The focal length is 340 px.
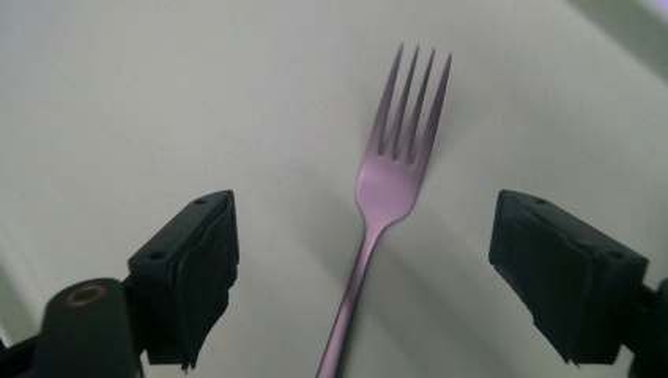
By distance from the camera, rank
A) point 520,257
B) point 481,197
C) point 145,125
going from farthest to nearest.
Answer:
point 145,125 > point 481,197 > point 520,257

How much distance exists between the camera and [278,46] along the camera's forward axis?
0.150 m

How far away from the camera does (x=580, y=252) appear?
0.066 meters

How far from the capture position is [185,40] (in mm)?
159

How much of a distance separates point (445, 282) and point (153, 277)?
0.102 m

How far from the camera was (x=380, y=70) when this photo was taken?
141 mm

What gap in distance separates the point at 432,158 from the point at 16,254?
196 mm

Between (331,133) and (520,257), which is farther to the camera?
(331,133)

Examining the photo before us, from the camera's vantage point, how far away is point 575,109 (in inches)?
4.97

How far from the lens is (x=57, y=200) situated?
0.531ft

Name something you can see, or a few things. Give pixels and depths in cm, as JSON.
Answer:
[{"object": "fork", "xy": [386, 180], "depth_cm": 13.7}]

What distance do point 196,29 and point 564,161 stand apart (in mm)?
166

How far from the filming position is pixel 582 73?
0.127 m

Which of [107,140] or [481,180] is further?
[107,140]

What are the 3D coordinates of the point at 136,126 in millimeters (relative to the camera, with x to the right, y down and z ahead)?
(-92, -29, 158)

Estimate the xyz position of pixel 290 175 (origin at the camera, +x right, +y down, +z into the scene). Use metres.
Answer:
(-0.018, -0.005, 0.144)

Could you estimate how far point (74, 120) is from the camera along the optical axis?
164 millimetres

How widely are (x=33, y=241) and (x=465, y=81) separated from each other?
208 millimetres
